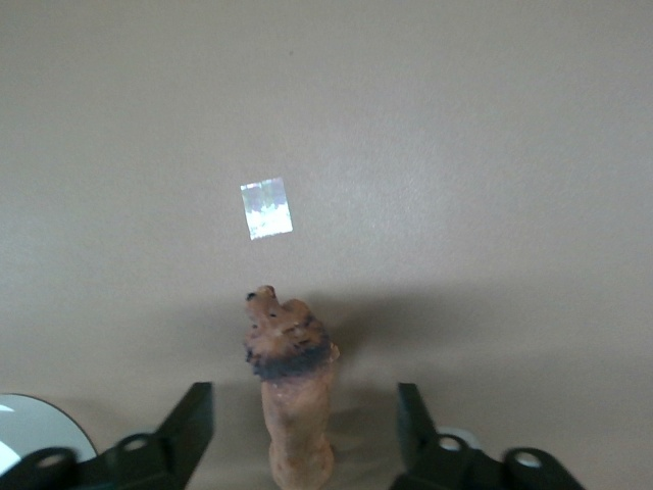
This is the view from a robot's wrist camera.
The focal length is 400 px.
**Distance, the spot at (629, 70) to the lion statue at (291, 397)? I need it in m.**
0.234

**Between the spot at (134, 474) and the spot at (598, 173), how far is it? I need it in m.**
0.238

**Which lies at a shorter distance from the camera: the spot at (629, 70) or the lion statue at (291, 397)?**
lion statue at (291, 397)

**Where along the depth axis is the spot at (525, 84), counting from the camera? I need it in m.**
0.208

